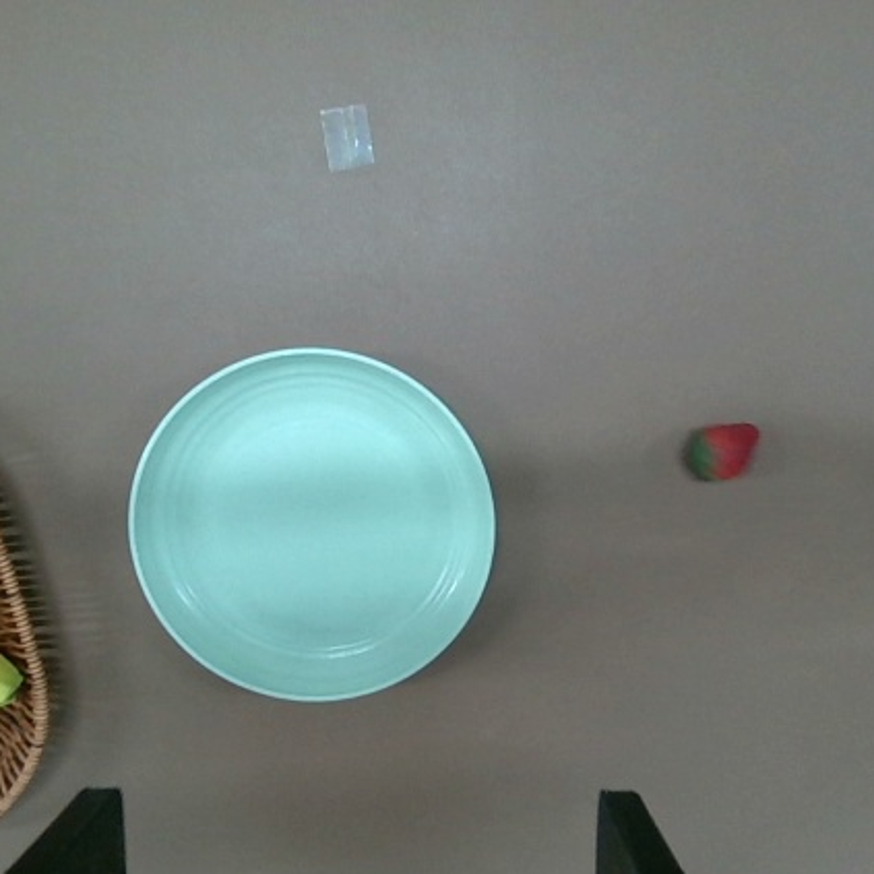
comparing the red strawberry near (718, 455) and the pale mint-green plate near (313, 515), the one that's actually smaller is the red strawberry.
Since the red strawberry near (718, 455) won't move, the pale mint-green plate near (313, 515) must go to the right in the image to meet it.
